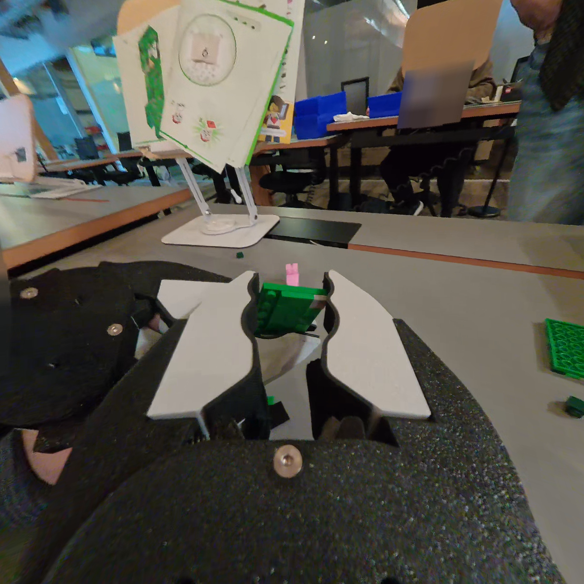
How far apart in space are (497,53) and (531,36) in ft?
0.782

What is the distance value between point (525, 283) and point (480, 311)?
8.6cm

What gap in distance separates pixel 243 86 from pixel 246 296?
365mm

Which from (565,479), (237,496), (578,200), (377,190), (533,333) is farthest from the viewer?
(377,190)

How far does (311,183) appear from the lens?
69.77 inches

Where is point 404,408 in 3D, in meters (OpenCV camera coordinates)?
(0.029, 0.030, 0.064)

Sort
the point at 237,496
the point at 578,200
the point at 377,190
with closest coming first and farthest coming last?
the point at 237,496 → the point at 578,200 → the point at 377,190

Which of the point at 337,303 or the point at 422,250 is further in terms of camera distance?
the point at 422,250

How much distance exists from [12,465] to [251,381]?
162mm

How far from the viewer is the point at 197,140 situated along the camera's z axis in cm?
35.4

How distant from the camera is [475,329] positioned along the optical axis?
0.241 m

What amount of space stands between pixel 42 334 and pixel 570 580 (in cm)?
26.2

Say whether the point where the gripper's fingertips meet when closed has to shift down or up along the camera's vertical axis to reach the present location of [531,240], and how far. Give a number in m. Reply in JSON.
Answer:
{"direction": "up", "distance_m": 0.068}

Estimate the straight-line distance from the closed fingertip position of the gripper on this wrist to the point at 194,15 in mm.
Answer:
427

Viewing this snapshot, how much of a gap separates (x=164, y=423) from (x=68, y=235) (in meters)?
0.633

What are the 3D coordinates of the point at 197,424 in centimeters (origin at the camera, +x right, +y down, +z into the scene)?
(-2.4, 3.4, 6.2)

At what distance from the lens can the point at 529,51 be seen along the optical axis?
2291 mm

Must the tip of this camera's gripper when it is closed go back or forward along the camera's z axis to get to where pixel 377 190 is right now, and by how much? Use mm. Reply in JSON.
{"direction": "forward", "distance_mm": 3033}

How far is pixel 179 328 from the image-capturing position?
0.290ft

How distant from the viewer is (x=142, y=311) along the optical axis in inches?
4.89

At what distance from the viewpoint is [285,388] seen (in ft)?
0.693

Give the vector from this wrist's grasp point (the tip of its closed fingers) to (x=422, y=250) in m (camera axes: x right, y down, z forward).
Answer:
(0.201, -0.054, 0.232)

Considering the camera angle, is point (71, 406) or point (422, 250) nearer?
point (71, 406)

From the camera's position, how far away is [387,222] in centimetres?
47.8

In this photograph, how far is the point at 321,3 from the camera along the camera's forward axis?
2.866 m

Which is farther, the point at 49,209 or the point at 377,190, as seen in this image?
the point at 377,190

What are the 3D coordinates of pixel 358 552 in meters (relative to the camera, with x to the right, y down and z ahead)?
(0.011, 0.041, 0.039)
